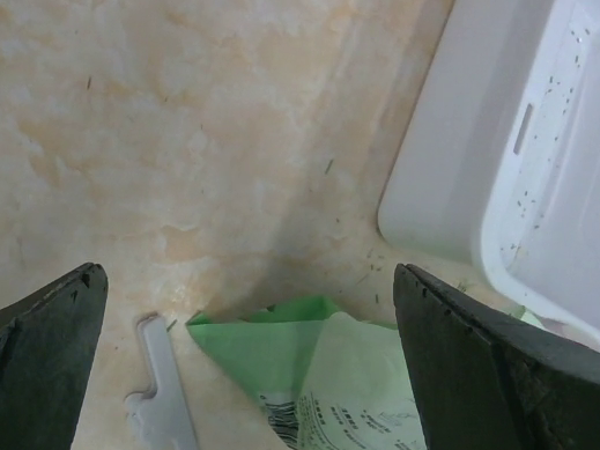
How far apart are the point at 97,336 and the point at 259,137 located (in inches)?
11.47

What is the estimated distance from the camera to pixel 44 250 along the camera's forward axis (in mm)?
323

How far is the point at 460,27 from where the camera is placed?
48.0 cm

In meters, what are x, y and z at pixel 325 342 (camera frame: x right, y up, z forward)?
(0.016, -0.079, 0.342)

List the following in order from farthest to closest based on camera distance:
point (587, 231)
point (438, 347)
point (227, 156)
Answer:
point (587, 231)
point (227, 156)
point (438, 347)

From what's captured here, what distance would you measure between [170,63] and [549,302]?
1.092ft

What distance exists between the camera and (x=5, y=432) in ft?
0.28

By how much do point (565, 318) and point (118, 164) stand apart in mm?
356

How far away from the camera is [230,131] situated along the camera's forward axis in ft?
1.29

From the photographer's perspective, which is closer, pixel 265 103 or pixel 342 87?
pixel 265 103

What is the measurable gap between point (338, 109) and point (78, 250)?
251mm

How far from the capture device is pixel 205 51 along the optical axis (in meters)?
0.38

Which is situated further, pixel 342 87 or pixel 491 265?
pixel 342 87

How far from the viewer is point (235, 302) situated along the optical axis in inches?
16.16

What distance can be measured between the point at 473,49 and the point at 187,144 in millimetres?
264

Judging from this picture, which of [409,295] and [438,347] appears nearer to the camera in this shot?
[438,347]

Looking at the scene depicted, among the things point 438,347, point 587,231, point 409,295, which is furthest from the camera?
point 587,231

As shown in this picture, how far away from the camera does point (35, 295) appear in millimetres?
111

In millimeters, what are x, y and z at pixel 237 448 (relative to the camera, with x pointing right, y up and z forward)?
(-54, -190, 425)

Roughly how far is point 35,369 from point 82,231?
261mm

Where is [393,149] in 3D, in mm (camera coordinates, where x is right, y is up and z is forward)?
(88, 72, 490)

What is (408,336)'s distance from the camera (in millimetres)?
139

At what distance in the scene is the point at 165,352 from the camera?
1.246ft
